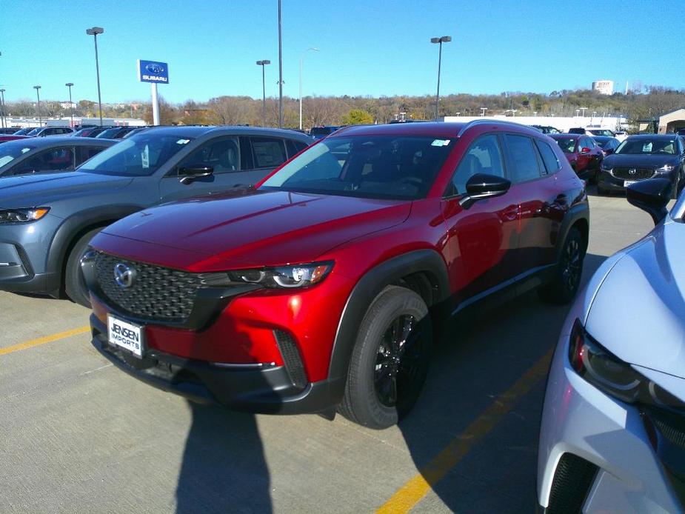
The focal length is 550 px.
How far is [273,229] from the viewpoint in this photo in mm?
2857

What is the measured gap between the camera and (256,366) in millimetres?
2533

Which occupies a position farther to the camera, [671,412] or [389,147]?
[389,147]

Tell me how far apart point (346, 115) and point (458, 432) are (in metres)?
60.7

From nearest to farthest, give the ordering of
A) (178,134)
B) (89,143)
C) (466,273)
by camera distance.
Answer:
(466,273)
(178,134)
(89,143)

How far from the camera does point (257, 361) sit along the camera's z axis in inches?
100.0

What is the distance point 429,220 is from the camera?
333 centimetres

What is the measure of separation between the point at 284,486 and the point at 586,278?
5212mm

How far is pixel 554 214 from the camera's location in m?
4.86

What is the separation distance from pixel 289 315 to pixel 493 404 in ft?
5.72

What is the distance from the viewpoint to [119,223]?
3.37 metres

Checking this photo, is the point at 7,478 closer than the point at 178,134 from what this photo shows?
Yes

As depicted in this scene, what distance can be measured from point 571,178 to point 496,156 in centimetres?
154

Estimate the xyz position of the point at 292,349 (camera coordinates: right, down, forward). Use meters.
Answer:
(-0.23, 0.43, 2.54)

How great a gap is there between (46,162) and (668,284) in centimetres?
756

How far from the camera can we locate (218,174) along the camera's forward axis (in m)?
6.17

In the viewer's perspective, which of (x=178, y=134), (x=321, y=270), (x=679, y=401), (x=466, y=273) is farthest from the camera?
(x=178, y=134)

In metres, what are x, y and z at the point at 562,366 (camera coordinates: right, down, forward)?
(0.78, 0.39, 1.96)

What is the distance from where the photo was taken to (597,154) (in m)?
18.3

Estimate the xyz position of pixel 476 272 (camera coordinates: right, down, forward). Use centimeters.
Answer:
(92, 11, 379)

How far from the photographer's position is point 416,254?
313 centimetres

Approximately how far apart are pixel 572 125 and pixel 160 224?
224ft

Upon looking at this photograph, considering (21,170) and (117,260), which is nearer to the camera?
(117,260)
